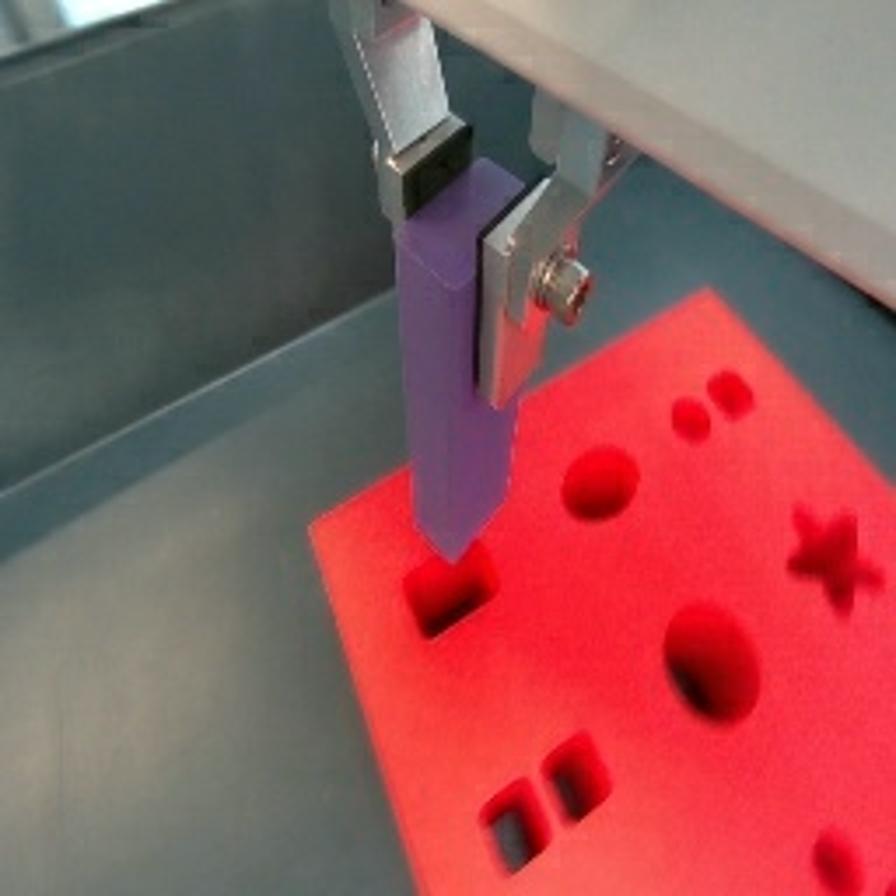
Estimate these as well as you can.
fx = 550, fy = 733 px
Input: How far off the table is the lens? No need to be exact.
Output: It's 25 centimetres up.
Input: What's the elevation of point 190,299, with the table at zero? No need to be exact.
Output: It's 4 centimetres up.
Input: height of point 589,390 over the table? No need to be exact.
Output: Its height is 5 centimetres.
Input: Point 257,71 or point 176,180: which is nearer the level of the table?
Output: It's point 176,180.
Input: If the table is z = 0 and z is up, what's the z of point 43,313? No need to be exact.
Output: It's 6 centimetres up.
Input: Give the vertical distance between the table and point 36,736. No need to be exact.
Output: Its height is 0 centimetres.
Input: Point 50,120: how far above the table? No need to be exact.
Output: Its height is 12 centimetres.
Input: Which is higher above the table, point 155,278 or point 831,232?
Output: It's point 831,232.
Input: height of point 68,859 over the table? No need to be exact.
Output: Its height is 0 centimetres.
